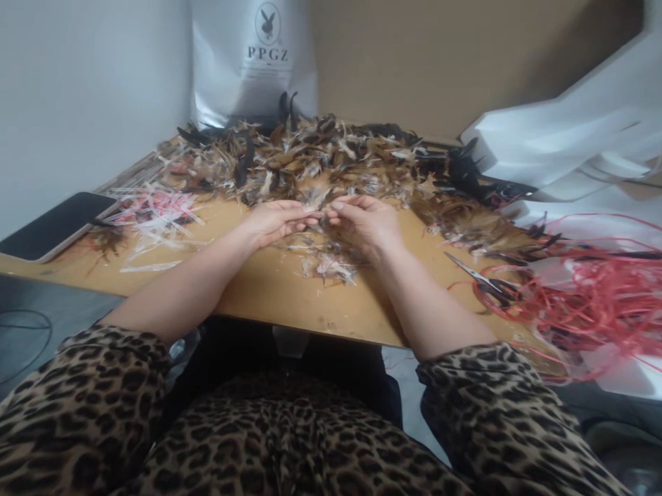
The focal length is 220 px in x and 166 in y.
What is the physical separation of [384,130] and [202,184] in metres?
0.532

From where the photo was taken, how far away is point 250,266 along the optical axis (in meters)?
0.319

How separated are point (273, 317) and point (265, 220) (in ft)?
0.567

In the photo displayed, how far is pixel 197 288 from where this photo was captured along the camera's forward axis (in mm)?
231

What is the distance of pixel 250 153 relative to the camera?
13.98 inches

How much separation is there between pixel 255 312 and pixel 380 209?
24.8 cm

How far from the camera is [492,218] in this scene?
17.04 inches

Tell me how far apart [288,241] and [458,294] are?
0.297m

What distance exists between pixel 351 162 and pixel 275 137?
0.169 meters

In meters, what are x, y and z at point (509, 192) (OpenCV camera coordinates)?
(0.424, -0.181, 0.617)

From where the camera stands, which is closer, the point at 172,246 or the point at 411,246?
the point at 172,246

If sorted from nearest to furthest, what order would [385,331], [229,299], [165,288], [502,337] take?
1. [165,288]
2. [229,299]
3. [385,331]
4. [502,337]

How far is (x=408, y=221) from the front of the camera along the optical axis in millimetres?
474

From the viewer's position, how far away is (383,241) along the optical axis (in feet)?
0.937

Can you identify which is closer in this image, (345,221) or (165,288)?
(165,288)

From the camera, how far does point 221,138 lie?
395 mm

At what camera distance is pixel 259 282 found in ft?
1.002

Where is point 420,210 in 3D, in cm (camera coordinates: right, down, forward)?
(17.5, -10.2, 48.0)

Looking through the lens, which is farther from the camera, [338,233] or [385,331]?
[338,233]

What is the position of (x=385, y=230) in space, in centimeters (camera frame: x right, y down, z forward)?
(6.6, -3.0, 28.9)

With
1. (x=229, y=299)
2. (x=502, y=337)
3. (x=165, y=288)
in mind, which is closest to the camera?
(x=165, y=288)

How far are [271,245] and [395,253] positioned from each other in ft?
0.618

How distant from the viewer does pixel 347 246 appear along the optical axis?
38.8cm
